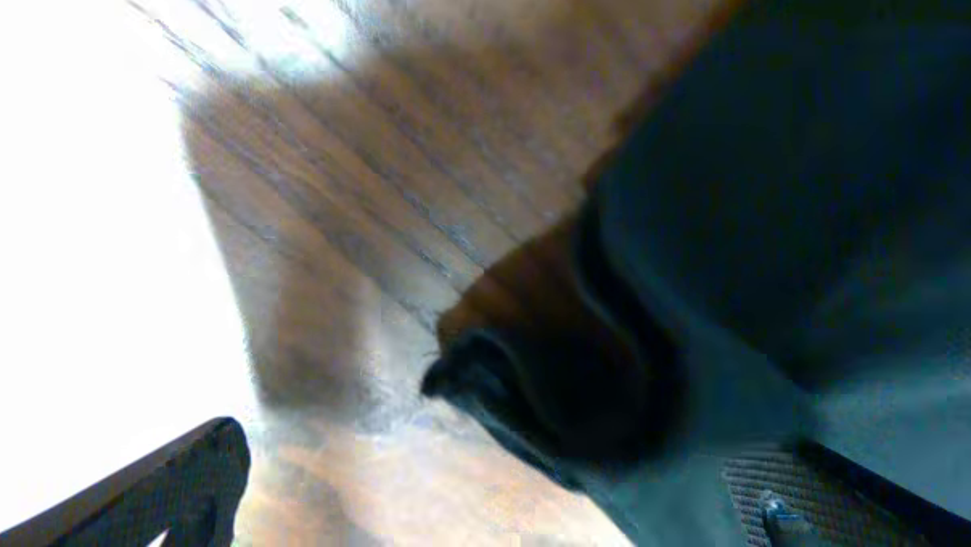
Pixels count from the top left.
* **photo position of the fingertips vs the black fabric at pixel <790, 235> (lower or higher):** Lower
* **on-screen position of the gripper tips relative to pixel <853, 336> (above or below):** Below
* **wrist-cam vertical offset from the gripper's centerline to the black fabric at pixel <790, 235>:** Up by 1.4 in
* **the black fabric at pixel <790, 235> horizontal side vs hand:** Right
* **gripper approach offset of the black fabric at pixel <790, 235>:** 0.6 in
